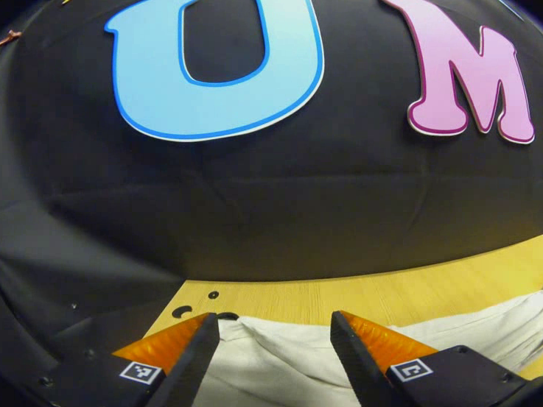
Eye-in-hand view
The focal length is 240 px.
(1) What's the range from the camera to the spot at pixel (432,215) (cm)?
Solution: 33.4 cm
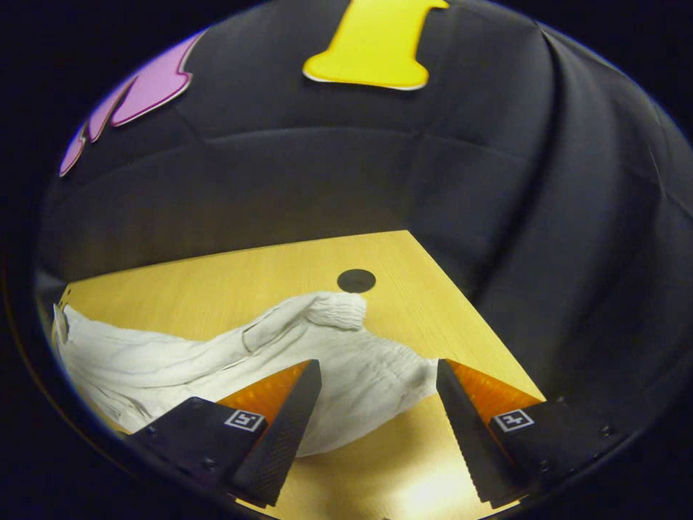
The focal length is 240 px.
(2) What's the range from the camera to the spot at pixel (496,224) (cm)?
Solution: 39.9 cm
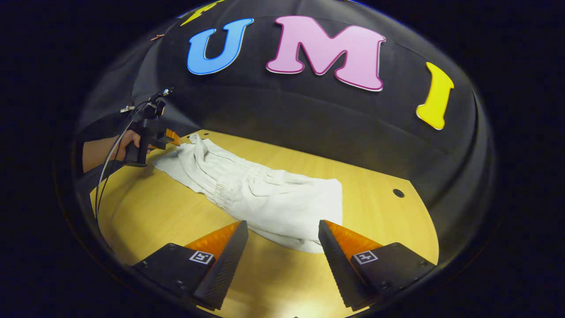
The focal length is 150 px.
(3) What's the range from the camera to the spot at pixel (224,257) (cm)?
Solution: 7.1 cm
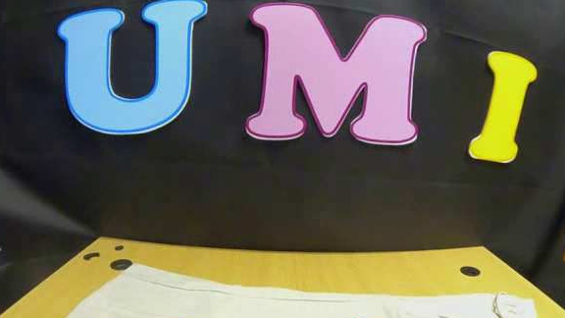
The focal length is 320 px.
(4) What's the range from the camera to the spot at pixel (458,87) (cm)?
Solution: 56.2 cm
